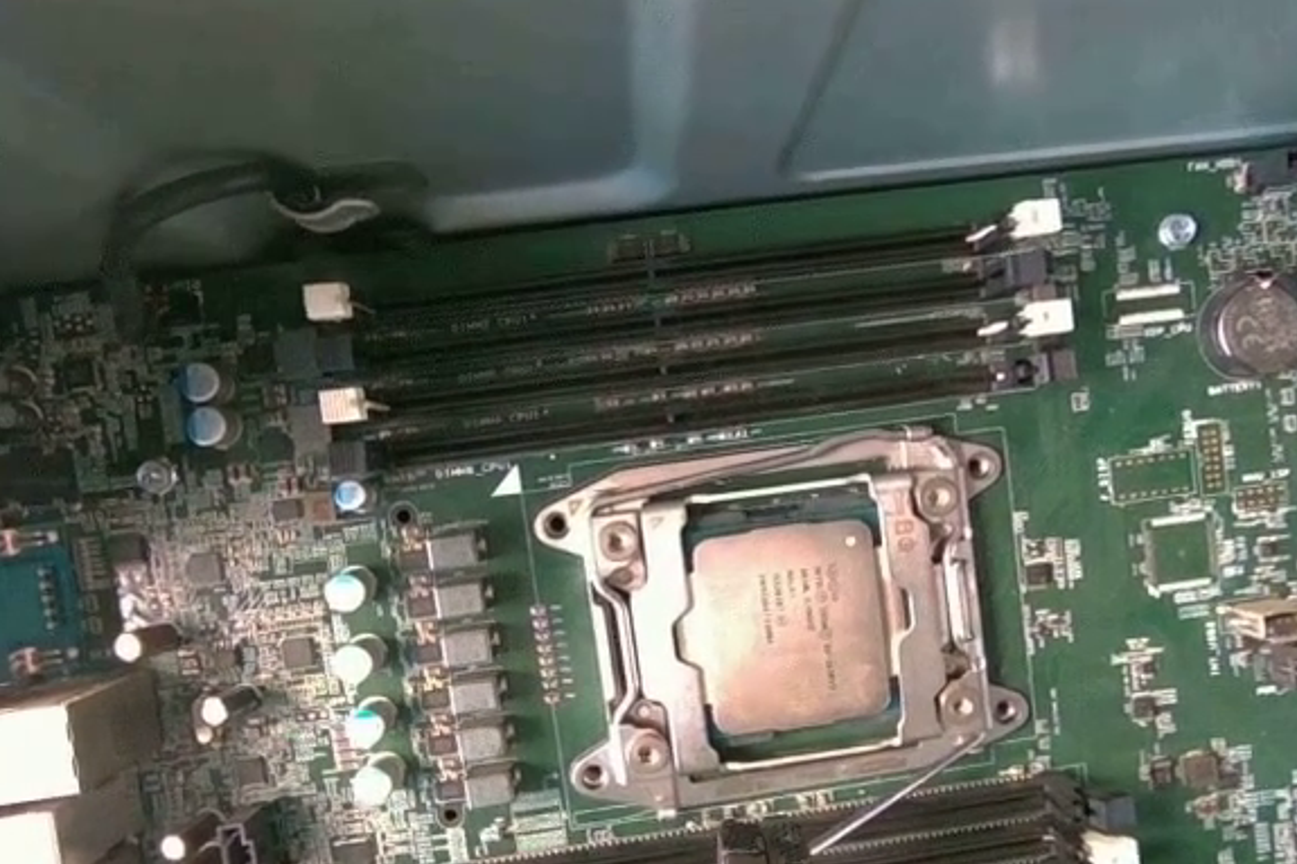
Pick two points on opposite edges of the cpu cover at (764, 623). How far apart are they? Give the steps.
Physical span ~ 8.4 cm
Edge pixels: (595, 648), (977, 592)
Span in pixels = sqrt((977 - 595)**2 + (648 - 592)**2) = 386 px
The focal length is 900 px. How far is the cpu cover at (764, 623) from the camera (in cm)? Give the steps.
Depth = focal length * physical span / span in pixels = 900 * 8.4 / 386 = 19.6 cm
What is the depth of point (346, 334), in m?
0.174
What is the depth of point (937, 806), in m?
0.197
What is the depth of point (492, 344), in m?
0.186
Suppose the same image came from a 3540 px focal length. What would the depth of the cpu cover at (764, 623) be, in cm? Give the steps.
Depth = focal length * physical span / span in pixels = 3540 * 8.4 / 386 = 77.0 cm
